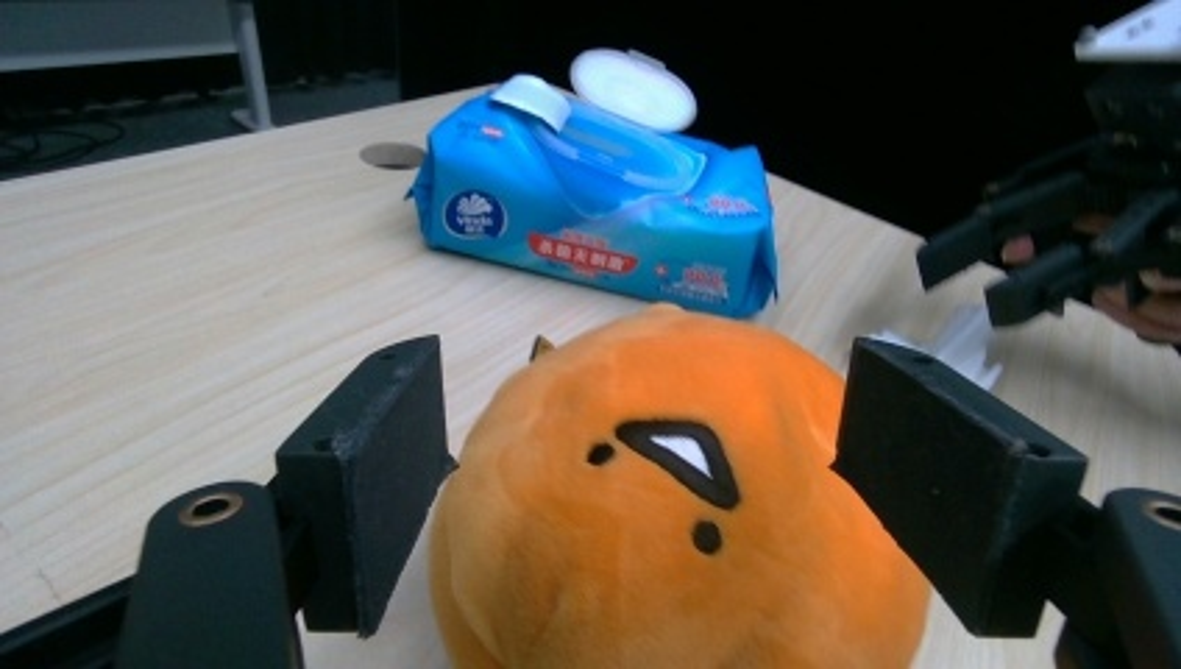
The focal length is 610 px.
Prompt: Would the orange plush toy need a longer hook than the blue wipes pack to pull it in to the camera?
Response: no

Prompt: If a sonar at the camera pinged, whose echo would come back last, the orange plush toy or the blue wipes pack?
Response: the blue wipes pack

